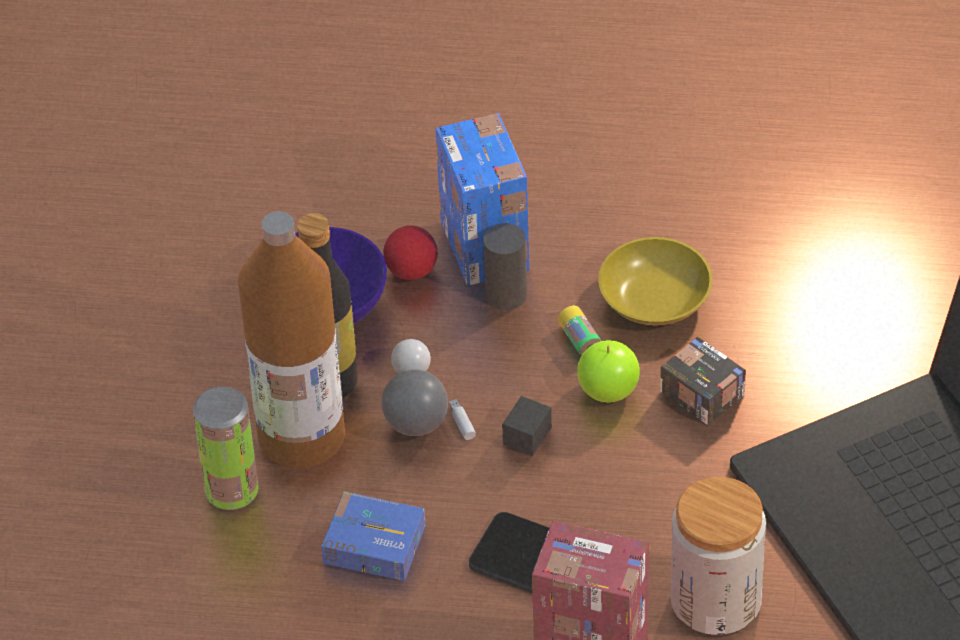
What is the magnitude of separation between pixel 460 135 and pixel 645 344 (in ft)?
0.939

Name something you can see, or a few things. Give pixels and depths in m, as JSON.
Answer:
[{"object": "bowl", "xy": [655, 280], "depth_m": 3.454}, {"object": "battery", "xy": [578, 328], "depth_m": 3.385}]

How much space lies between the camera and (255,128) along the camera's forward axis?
3624 millimetres

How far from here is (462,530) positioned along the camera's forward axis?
127.97 inches

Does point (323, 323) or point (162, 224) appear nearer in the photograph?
point (323, 323)

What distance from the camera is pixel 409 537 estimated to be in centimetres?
321.1

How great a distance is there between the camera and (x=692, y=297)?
3.432 metres

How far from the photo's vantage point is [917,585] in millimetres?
3175

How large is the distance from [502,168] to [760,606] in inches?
20.99

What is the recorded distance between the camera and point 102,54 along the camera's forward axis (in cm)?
370.8

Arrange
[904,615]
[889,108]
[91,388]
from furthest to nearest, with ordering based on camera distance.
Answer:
[889,108]
[91,388]
[904,615]

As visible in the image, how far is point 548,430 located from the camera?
3.326 meters

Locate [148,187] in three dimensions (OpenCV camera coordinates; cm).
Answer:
(-35.6, -14.2, 357.0)

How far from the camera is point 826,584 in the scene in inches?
125.15

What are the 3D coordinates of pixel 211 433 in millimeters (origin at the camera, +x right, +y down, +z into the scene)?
(-257, 109, 3183)

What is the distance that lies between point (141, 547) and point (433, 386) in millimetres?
328

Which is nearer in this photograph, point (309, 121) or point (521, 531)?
point (521, 531)

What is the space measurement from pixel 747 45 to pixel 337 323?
67.0cm
